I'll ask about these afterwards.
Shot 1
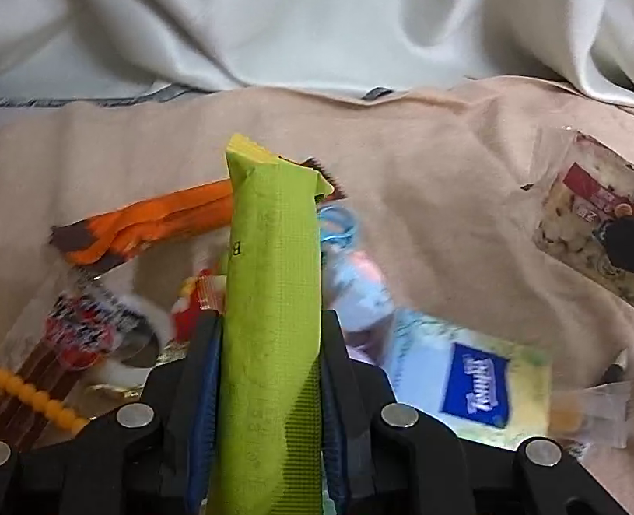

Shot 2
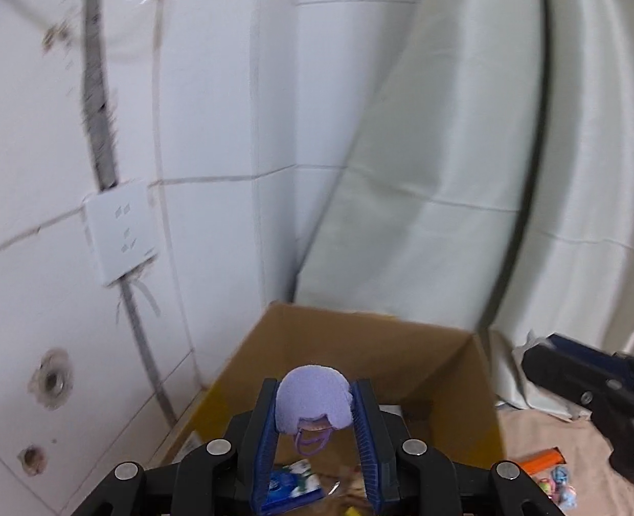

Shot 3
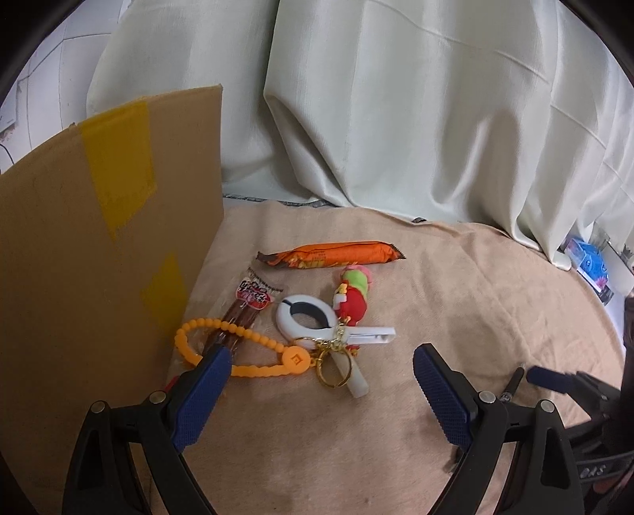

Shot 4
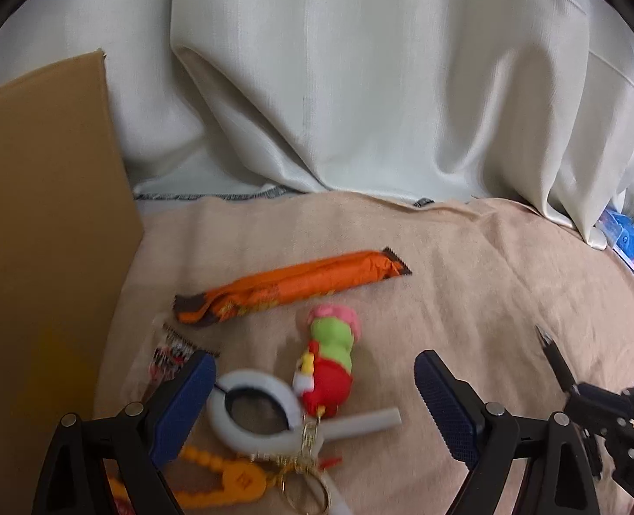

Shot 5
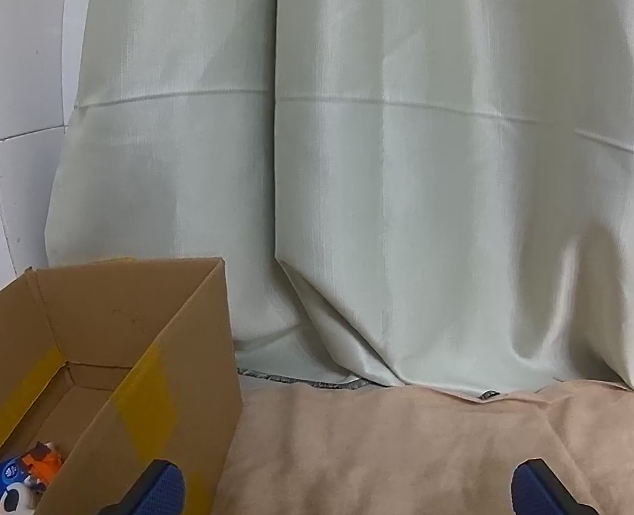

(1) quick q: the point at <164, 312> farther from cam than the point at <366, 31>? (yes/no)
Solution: Yes.
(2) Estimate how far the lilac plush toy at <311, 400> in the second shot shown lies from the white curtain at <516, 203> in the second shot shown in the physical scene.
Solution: 30.7 centimeters.
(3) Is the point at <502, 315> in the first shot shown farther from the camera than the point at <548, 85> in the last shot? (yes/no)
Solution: No.
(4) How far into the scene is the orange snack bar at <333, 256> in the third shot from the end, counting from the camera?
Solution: 22.2 centimeters.
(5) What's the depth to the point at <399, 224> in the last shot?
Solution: 35.0 centimeters.
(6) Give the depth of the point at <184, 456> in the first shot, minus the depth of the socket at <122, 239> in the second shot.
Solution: -19.9 centimeters.
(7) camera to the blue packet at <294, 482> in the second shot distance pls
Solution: 26.3 centimeters.
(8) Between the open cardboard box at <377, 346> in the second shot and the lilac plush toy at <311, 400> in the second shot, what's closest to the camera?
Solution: The lilac plush toy.
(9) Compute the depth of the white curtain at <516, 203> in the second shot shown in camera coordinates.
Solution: 28.7 centimeters.
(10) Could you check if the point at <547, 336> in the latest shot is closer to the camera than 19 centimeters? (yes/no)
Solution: No.
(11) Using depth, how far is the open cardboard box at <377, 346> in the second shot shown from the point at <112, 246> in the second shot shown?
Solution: 31.1 centimeters.
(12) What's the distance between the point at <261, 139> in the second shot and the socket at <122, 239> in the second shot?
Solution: 17.0 centimeters.
